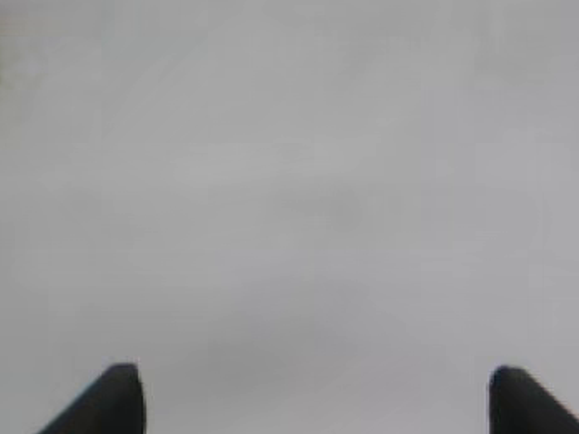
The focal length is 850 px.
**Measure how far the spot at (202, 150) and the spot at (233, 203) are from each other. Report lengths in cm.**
3.6 centimetres.

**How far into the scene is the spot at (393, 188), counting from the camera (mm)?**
397 millimetres.

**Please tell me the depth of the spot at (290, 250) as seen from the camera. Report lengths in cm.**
38.4 centimetres.

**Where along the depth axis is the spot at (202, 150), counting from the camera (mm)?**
417 millimetres.

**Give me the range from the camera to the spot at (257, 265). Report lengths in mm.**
381 millimetres.

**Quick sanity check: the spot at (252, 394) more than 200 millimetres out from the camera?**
Yes.

